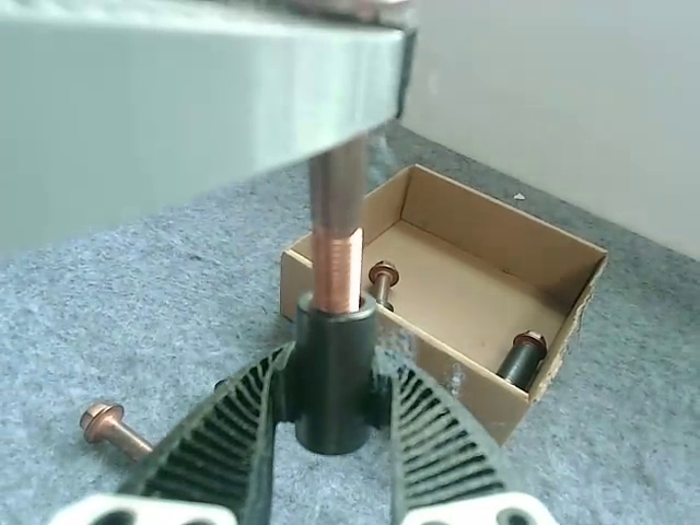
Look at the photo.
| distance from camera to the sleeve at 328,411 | 0.110 meters. |
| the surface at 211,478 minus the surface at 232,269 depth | -0.264 meters. |
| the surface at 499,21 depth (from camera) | 0.443 meters. |
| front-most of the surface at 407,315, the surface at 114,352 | The surface at 114,352. |
